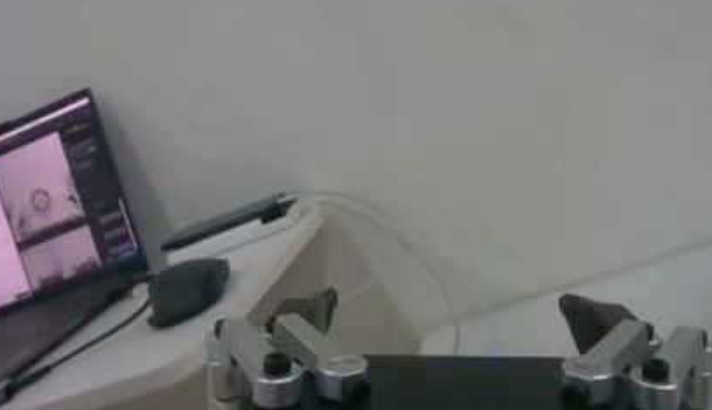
So how far is pixel (x=95, y=199) from pixel (x=41, y=348), in m? Digits only.
0.249

So how far is pixel (x=622, y=49) from pixel (x=698, y=306), in m? Digits only.
0.289

So how far is pixel (x=152, y=82) from pixel (x=267, y=20), in m? Digits only.
0.186

Where along the depth axis is pixel (x=95, y=199), counting from the camera, in m? Digits only.
0.816

Estimate how far from the lens pixel (x=698, y=306) is. Give it in m. Digits only.
0.549

Tell me the distance from the viewpoint to pixel (x=41, y=348). Give it in m. Digits only.
0.620

I'd like the distance from the camera to pixel (x=152, y=82). Give it in m. Digits only.
0.789

